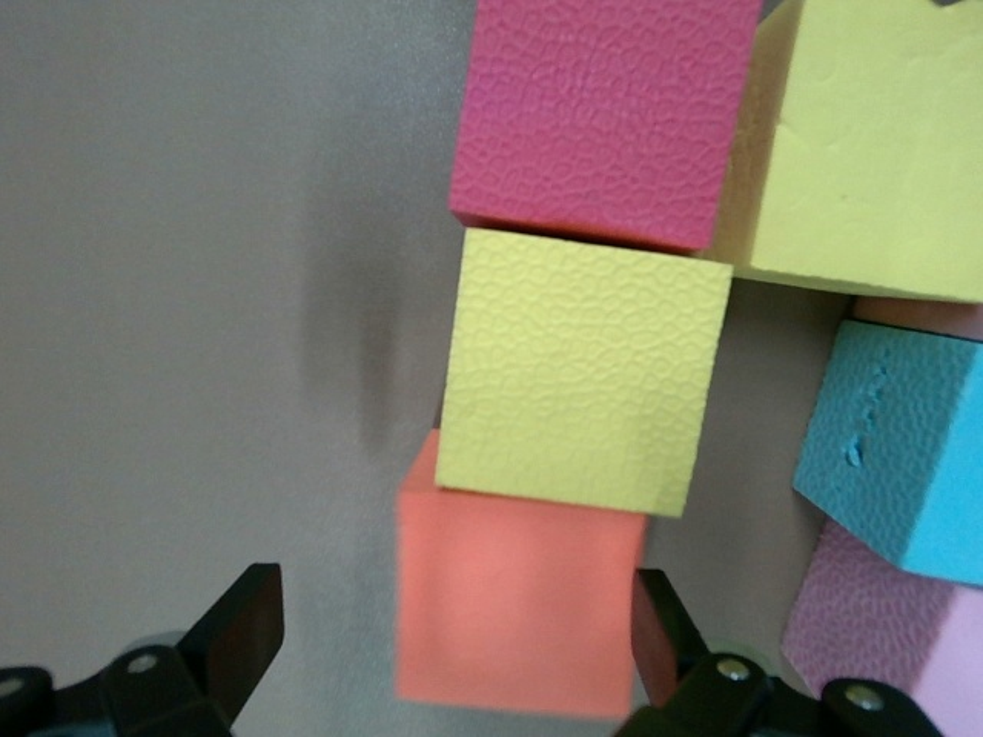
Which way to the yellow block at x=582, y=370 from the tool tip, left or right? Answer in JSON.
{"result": "right"}
